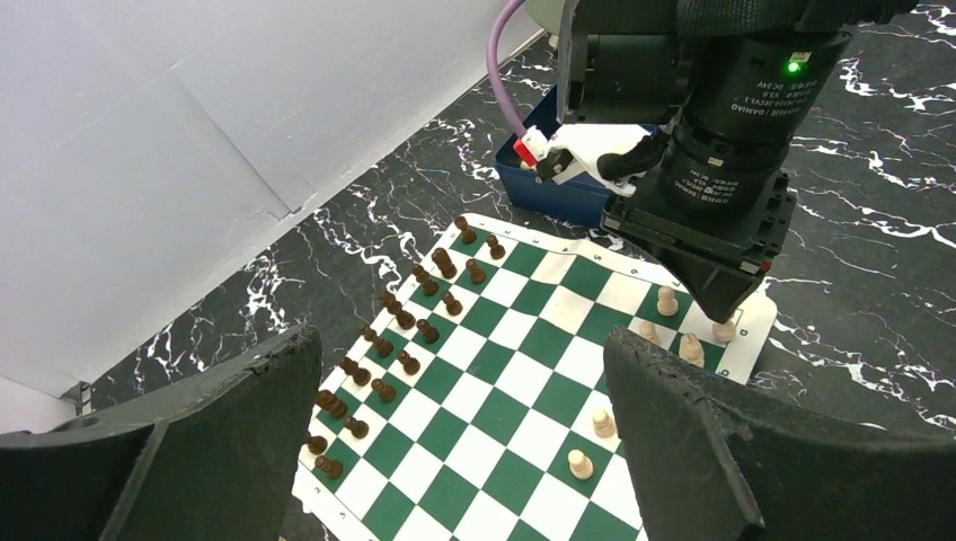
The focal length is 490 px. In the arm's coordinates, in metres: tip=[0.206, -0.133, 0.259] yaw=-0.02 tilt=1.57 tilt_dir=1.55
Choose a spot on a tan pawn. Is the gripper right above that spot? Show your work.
Tan pawn: at (578, 462)
Spot straight below the gripper: (590, 520)
Offset right in the image ≈ 0.000 m
Offset up in the image ≈ 0.032 m
Image right, in the arm's axes = (cos(yaw), sin(yaw)) = (cos(-0.02), sin(-0.02)) = (1.000, -0.020)
Image up, in the arm's axes = (-sin(yaw), cos(yaw)) = (0.020, 1.000)
Move = offset right · image right + offset up · image up = 0.000 · (1.000, -0.020) + 0.032 · (0.020, 1.000) = (0.001, 0.032) m
Target = tip + move = (0.206, -0.133) + (0.001, 0.032) = (0.207, -0.101) m
Distance to move = √(0.001² + 0.032²) = 0.032 m
Lined up (within 0.02 m)? 0.032 ≥ 0.02, so no
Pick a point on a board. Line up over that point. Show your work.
Board: at (456, 473)
Spot straight below the gripper: (590, 520)
Offset right in the image ≈ -0.099 m
Offset up in the image ≈ 0.042 m
Image right, in the arm's axes = (cos(yaw), sin(yaw)) = (cos(-0.02), sin(-0.02)) = (1.000, -0.020)
Image up, in the arm's axes = (-sin(yaw), cos(yaw)) = (0.020, 1.000)
Move = offset right · image right + offset up · image up = -0.099 · (1.000, -0.020) + 0.042 · (0.020, 1.000) = (-0.098, 0.044) m
Target = tip + move = (0.206, -0.133) + (-0.098, 0.044) = (0.108, -0.089) m
Distance to move = √((-0.098)² + 0.044²) = 0.107 m
Lined up to begin with (within 0.02 m)? 0.107 ≥ 0.02, so no
